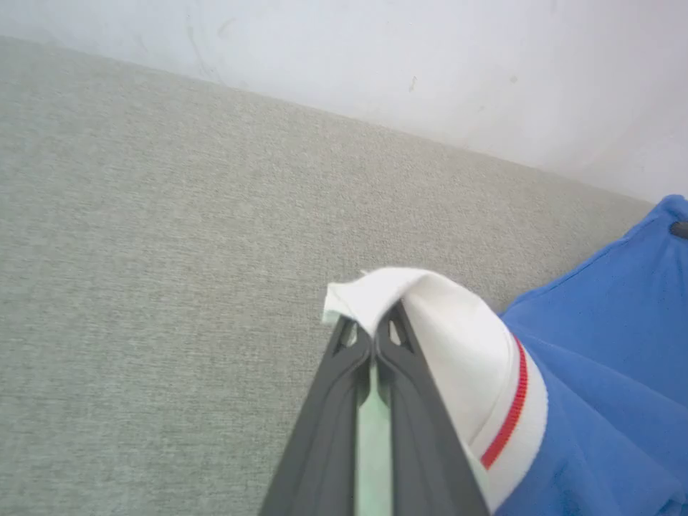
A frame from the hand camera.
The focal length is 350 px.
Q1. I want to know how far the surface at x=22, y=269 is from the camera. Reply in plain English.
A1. Close to 183 mm.

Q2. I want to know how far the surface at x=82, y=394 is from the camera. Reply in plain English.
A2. Close to 158 mm.

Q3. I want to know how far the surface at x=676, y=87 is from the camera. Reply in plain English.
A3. Close to 434 mm.

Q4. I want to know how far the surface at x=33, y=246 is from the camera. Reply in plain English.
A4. Close to 192 mm.

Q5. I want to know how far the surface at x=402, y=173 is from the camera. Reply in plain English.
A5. Close to 314 mm.

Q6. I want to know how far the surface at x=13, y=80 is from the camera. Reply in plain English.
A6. Close to 271 mm.

